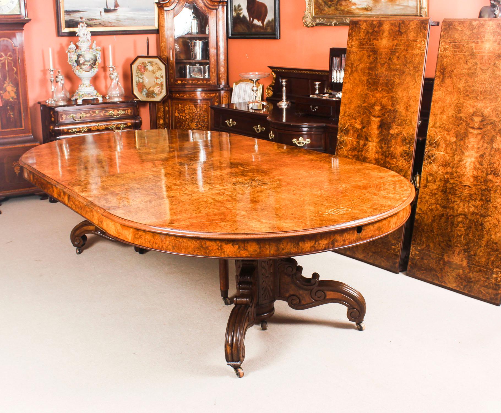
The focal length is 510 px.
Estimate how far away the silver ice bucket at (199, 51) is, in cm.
604.7
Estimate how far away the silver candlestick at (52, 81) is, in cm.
540.2
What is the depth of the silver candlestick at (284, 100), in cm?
502.7
